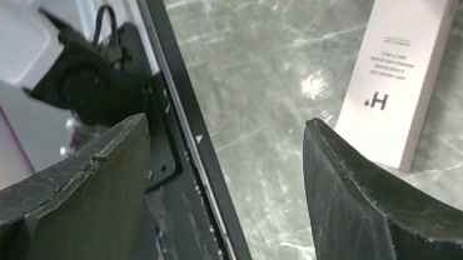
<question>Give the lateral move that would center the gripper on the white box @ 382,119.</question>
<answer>Looks like 0.111 m right.</answer>
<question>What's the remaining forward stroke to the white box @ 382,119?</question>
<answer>0.126 m along the approach axis.</answer>
